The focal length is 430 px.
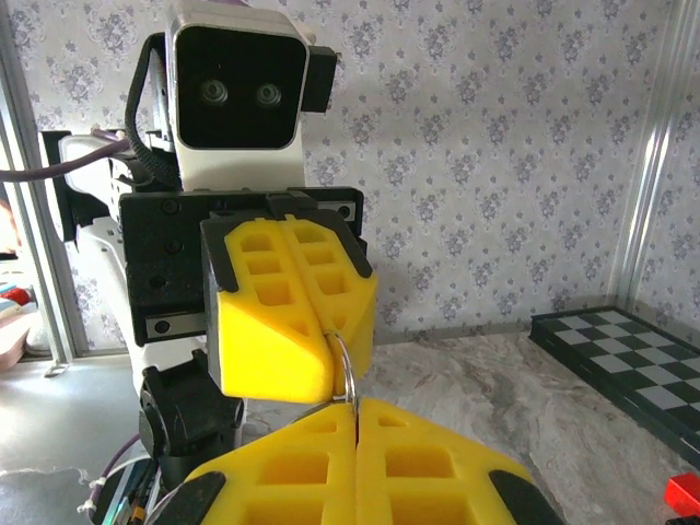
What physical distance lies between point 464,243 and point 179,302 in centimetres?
66.1

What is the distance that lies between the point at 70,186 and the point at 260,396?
424 millimetres

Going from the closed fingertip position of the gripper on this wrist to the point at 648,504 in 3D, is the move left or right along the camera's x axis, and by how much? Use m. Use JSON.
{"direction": "right", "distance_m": 0.304}

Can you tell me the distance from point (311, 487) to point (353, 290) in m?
0.075

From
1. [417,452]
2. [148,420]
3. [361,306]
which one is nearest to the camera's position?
[417,452]

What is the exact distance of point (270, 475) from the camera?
0.234 ft

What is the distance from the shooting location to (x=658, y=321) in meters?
0.783

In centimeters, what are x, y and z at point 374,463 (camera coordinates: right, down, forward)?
(0.4, 3.1, 6.7)

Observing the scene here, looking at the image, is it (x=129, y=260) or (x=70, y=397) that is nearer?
(x=129, y=260)

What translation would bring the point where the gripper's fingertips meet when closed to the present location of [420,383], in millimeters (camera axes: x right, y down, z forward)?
(101, 143, 540)

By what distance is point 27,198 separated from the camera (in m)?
0.606

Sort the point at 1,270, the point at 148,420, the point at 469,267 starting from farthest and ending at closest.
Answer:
the point at 1,270 → the point at 469,267 → the point at 148,420

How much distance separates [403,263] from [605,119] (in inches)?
16.94

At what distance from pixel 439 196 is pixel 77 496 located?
637mm

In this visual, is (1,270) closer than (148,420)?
No

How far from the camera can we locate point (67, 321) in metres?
0.681

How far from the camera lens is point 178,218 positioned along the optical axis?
0.155 meters

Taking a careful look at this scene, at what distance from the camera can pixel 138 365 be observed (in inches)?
16.05

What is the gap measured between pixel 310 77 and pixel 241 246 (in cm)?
6.7

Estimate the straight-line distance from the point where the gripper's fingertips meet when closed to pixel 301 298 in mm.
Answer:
42

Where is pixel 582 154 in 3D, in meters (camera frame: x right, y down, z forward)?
(0.409, -0.192, 0.750)

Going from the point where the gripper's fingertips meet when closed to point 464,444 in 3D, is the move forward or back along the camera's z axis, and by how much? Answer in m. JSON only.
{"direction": "back", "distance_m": 0.022}

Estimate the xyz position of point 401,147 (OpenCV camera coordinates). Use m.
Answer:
(0.082, -0.188, 0.695)

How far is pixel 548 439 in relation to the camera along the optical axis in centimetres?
52.3

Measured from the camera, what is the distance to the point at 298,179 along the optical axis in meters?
0.188

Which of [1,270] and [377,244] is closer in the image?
[377,244]

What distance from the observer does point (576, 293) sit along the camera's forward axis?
849mm
